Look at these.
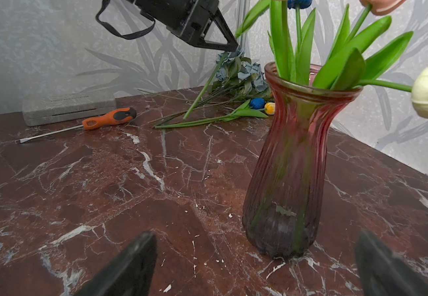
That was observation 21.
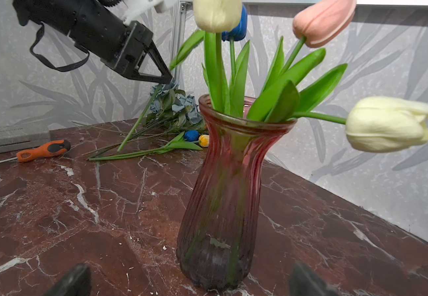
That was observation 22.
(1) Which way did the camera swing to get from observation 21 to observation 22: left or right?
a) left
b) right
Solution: b
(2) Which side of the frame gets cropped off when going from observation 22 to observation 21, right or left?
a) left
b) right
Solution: b
